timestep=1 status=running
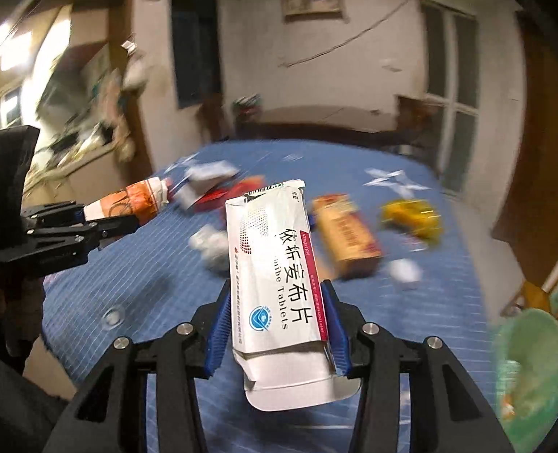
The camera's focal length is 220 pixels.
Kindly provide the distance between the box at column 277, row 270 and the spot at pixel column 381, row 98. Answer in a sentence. Between the box at column 277, row 270 and the spot at pixel column 381, row 98, the distance is 2139mm.
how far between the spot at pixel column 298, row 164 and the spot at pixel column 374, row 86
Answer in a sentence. distance from the spot at pixel column 298, row 164 to the spot at pixel column 374, row 86 is roughly 1739mm
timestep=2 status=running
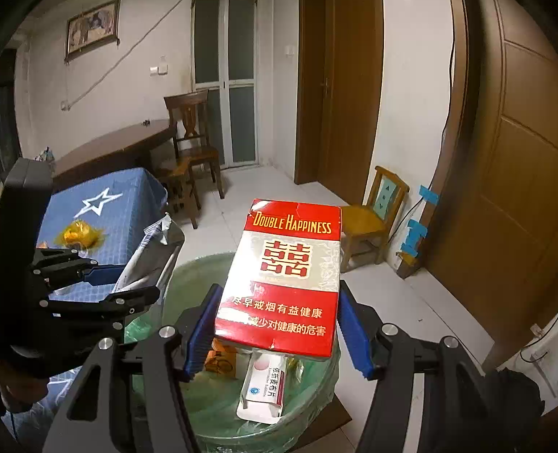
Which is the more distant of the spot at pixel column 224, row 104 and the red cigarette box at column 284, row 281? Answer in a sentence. Of the two, the spot at pixel column 224, row 104 and the red cigarette box at column 284, row 281, the farther is the spot at pixel column 224, row 104.
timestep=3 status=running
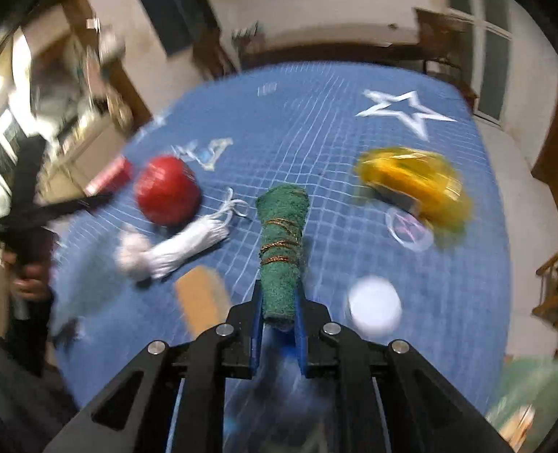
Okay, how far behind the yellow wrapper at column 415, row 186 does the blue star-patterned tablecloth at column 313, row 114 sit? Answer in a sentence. Along the optical axis, the blue star-patterned tablecloth at column 313, row 114 lies beyond the yellow wrapper at column 415, row 186 by 148mm.
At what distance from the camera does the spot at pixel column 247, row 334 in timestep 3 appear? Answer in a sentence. Seen from the camera, the spot at pixel column 247, row 334 in timestep 3 lies at a depth of 75mm.
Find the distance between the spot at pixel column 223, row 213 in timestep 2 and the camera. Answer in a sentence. The distance from the camera to the spot at pixel column 223, row 213 in timestep 2 comes out to 1612mm.
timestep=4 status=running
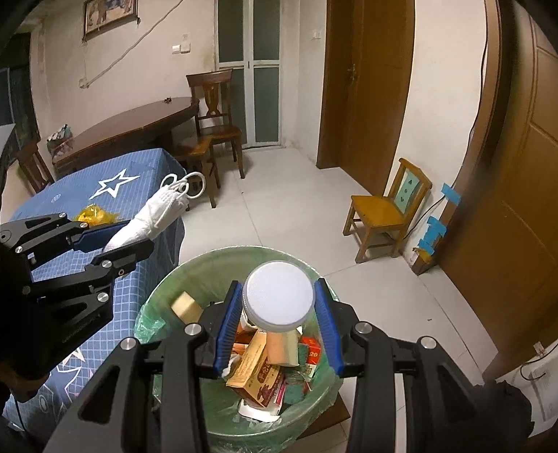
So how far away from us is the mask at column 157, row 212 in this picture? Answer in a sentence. Looking through the camera, the mask at column 157, row 212 is about 149mm away.
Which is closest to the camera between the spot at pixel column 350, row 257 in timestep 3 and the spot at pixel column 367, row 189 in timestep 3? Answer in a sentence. Between the spot at pixel column 350, row 257 in timestep 3 and the spot at pixel column 367, row 189 in timestep 3, the lens is nearest to the spot at pixel column 350, row 257 in timestep 3.
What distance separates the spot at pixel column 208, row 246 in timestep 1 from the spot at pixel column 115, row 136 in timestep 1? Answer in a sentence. Going straight from the spot at pixel column 208, row 246 in timestep 1 to the spot at pixel column 115, row 136 in timestep 1 covers 1509mm.
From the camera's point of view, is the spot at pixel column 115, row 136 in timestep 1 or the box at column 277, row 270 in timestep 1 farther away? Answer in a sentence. Of the box at column 277, row 270 in timestep 1 and the spot at pixel column 115, row 136 in timestep 1, the more distant from the viewpoint is the spot at pixel column 115, row 136 in timestep 1.
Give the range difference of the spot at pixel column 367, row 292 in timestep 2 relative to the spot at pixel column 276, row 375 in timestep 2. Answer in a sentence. Along the optical axis, the spot at pixel column 367, row 292 in timestep 2 is offset behind the spot at pixel column 276, row 375 in timestep 2 by 781mm.
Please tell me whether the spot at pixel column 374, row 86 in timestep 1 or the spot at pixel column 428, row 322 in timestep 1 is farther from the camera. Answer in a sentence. For the spot at pixel column 374, row 86 in timestep 1 versus the spot at pixel column 428, row 322 in timestep 1, the deeper object is the spot at pixel column 374, row 86 in timestep 1.
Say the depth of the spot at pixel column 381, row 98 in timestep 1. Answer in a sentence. From where the picture was taken, the spot at pixel column 381, row 98 in timestep 1 is about 1627mm away.
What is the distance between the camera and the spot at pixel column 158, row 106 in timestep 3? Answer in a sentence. Measured from the camera, the spot at pixel column 158, row 106 in timestep 3 is 1216mm away.
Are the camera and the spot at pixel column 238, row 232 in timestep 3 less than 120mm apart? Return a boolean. False
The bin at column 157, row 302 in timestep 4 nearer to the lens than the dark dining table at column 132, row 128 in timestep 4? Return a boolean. True
